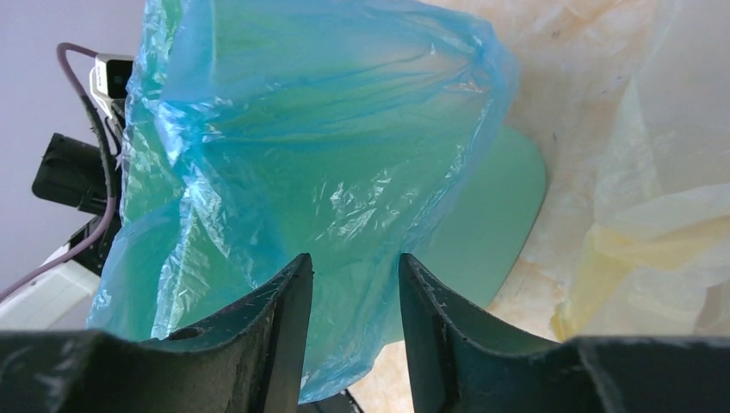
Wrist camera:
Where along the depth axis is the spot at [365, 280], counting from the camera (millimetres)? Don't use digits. One hundred sixty-seven millimetres
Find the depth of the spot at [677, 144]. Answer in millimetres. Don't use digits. One hundred ninety-five millimetres
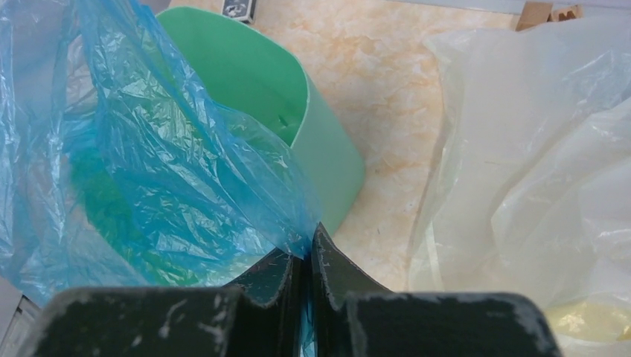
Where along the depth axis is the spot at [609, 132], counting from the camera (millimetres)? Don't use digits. Three hundred three millimetres
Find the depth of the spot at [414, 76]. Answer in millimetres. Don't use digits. Four hundred sixty-five millimetres
